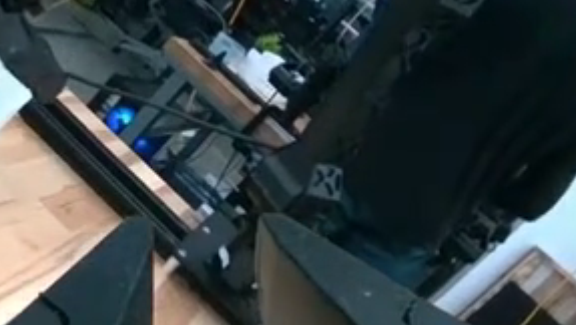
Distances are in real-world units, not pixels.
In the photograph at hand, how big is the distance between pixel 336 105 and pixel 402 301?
0.550 m

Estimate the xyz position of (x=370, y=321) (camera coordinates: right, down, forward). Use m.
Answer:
(0.008, 0.017, 0.072)

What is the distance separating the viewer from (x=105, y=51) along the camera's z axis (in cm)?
425.8

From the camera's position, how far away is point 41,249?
50.2cm

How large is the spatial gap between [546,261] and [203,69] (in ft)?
11.695

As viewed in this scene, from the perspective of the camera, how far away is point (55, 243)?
20.72 inches

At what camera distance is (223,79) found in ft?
6.544

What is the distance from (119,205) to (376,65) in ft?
0.965

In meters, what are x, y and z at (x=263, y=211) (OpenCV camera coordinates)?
(-0.026, 0.047, 0.643)

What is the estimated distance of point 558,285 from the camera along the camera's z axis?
4.788 m

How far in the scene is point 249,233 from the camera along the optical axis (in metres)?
0.668

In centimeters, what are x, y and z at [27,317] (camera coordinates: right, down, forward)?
(-2.8, 1.7, 6.6)

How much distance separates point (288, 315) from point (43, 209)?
51.1 centimetres

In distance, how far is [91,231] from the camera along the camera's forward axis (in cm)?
59.1

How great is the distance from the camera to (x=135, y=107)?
8.322 ft

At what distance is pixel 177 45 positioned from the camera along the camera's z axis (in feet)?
6.516
